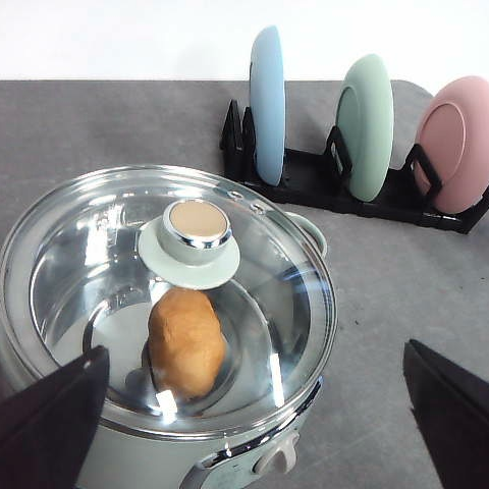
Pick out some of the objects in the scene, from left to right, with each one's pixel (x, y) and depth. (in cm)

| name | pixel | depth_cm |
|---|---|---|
| brown bread roll | [186, 345] | 34.9 |
| blue plate | [267, 94] | 54.3 |
| green plate | [365, 116] | 59.1 |

